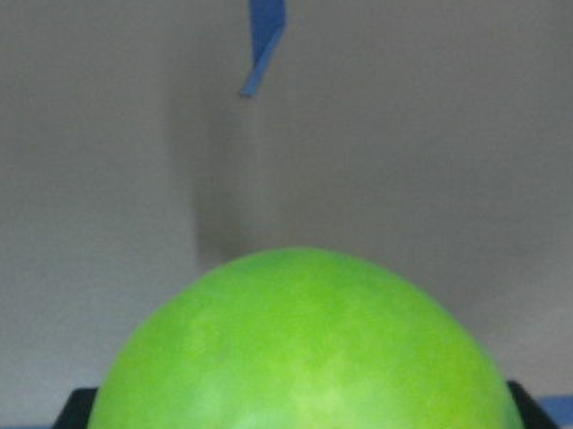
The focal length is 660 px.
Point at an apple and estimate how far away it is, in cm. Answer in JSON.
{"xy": [301, 377], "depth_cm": 12.6}
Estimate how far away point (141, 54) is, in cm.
18.2
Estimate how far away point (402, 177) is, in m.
0.182
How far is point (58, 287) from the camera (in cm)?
19.2
